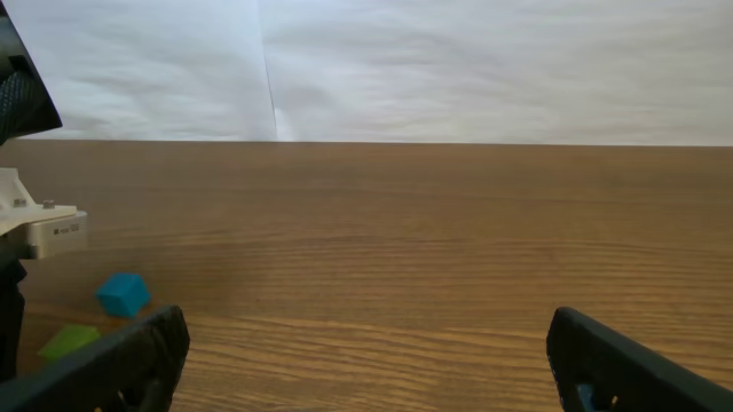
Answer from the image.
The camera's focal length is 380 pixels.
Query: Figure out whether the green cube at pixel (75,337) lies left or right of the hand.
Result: left
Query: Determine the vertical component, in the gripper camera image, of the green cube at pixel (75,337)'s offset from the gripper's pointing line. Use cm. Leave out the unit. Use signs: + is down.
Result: 14.2
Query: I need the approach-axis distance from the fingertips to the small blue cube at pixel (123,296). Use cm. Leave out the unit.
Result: 16.8
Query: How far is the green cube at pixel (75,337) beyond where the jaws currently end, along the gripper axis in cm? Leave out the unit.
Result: 12.3
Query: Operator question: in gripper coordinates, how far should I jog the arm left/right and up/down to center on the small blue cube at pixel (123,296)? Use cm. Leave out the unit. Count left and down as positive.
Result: (21.0, 14.3)
